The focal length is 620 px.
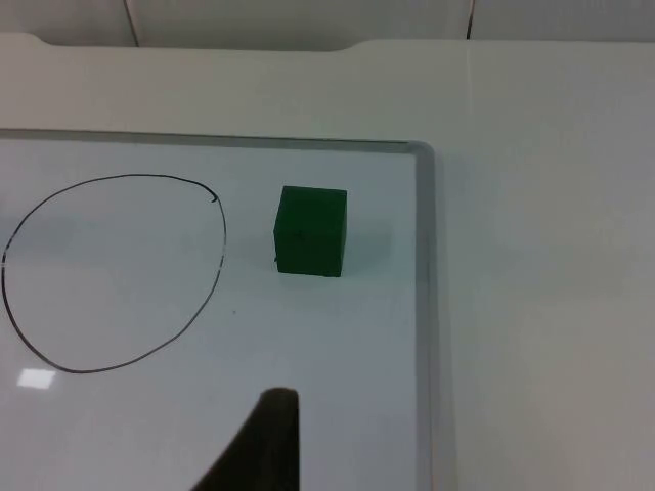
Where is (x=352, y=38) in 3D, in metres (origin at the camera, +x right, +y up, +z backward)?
(0.031, 0.269, -0.748)

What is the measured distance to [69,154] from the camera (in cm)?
59.6

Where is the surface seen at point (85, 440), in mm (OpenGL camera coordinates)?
(-154, -114, -404)

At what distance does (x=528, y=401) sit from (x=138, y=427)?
0.26 m

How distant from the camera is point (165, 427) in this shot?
0.41 meters

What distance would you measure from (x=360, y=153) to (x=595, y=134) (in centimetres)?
22.4

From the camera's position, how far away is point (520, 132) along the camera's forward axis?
23.75 inches

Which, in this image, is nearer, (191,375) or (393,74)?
(191,375)

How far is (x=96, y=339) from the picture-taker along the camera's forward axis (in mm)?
455

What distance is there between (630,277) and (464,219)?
0.13m

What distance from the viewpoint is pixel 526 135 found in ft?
1.97

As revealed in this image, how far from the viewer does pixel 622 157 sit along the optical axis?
1.883ft

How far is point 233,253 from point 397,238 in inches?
5.29

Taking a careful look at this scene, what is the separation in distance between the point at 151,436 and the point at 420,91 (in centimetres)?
43.7

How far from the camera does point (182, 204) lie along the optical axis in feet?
1.79

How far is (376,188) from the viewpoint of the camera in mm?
552

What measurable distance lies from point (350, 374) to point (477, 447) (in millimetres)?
94

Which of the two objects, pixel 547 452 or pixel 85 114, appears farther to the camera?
pixel 85 114

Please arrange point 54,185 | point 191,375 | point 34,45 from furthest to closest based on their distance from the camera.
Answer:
point 34,45, point 54,185, point 191,375

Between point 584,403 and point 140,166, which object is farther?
point 140,166

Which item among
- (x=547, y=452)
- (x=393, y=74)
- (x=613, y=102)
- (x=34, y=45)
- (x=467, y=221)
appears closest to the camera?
(x=547, y=452)

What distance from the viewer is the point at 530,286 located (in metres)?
0.48

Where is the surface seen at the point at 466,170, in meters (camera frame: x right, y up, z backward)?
(0.127, 0.085, -0.570)
